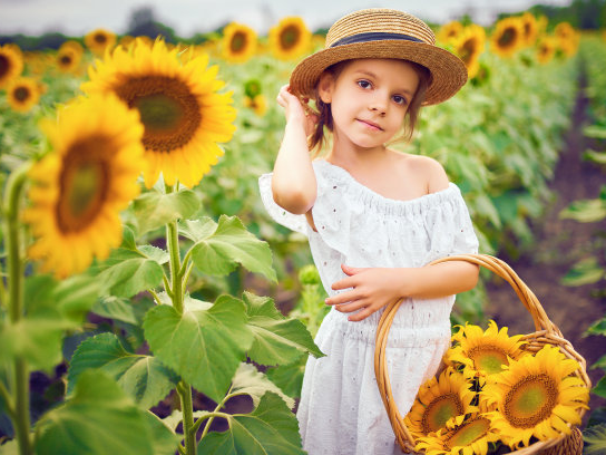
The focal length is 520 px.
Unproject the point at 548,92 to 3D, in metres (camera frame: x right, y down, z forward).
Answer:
(3.31, -1.82, 6.90)

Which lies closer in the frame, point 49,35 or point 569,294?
point 569,294

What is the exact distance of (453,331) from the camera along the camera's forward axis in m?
2.40

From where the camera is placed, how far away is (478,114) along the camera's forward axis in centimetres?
336

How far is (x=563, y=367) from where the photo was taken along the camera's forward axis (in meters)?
1.24

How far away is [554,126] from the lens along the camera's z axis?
6177mm

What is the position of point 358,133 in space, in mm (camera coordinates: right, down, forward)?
(150, -256, 1408)

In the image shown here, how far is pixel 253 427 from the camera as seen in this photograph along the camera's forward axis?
45.8 inches

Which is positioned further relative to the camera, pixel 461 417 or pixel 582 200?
pixel 582 200

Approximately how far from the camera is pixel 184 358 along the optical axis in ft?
3.04

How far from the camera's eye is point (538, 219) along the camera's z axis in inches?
191

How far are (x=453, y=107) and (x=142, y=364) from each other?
2.35 m

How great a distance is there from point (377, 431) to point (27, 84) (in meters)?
3.66

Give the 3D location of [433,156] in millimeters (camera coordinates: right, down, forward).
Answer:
(694, -375, 2731)

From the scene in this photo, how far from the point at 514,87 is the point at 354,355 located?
13.8 ft

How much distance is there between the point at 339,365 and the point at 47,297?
38.5 inches

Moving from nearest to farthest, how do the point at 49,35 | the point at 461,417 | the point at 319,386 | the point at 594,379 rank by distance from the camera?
1. the point at 461,417
2. the point at 319,386
3. the point at 594,379
4. the point at 49,35

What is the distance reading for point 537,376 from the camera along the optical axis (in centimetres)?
128

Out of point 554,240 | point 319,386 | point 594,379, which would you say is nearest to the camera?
point 319,386

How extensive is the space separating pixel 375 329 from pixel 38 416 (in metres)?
1.27

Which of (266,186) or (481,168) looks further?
(481,168)

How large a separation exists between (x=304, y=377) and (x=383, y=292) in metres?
0.44

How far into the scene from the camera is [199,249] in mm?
1019
